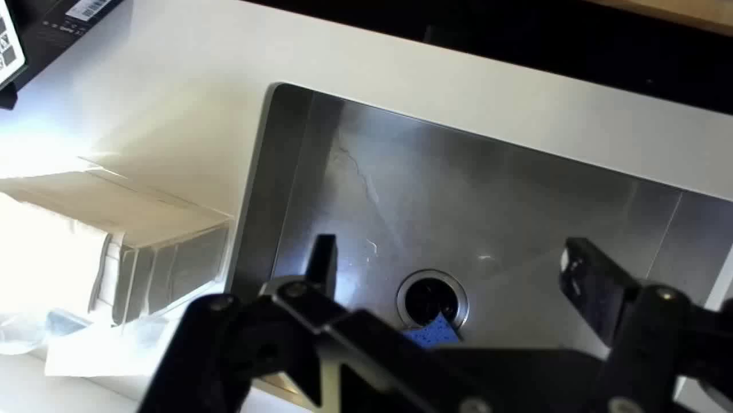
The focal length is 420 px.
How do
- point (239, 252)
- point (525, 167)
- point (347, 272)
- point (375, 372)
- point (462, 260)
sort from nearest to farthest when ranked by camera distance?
point (375, 372)
point (239, 252)
point (525, 167)
point (462, 260)
point (347, 272)

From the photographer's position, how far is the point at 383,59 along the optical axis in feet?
1.674

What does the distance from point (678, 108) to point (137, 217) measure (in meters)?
0.609

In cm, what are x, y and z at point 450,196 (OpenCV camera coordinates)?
(12.9, -1.9, 66.5)

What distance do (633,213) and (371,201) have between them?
0.388 meters

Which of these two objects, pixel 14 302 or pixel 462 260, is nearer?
pixel 14 302

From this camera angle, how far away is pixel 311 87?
1.748 ft

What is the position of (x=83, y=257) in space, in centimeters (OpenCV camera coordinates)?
(-27.6, 4.8, 40.7)

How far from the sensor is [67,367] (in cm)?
61.4

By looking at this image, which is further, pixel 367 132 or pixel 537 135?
pixel 367 132

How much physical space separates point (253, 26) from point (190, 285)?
331 millimetres

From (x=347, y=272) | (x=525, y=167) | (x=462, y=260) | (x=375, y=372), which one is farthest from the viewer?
(x=347, y=272)

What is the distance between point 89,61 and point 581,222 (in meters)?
0.743

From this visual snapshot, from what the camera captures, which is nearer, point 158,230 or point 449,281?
point 158,230

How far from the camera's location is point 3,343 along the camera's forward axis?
494 mm

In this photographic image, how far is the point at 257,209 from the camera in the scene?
60.9 centimetres

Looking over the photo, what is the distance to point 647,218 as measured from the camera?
60.6 centimetres

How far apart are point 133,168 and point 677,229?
2.552 ft

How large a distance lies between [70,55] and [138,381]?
0.504 metres

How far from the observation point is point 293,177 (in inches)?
27.91

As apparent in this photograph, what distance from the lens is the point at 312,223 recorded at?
0.719 meters

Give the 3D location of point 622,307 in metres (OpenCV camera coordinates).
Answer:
(0.075, 0.029, 0.124)

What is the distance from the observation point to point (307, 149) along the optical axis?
705mm
